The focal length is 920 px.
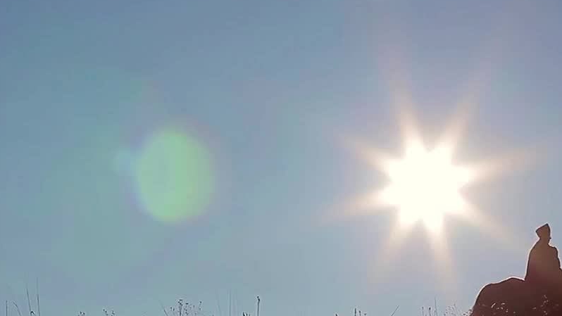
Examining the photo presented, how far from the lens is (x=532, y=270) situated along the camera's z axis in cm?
1560

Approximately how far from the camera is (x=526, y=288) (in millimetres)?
15563

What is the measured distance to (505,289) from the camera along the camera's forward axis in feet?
51.8

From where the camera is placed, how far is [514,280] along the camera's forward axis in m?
15.8

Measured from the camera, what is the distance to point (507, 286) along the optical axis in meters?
15.8

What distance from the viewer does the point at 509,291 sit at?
15703 mm
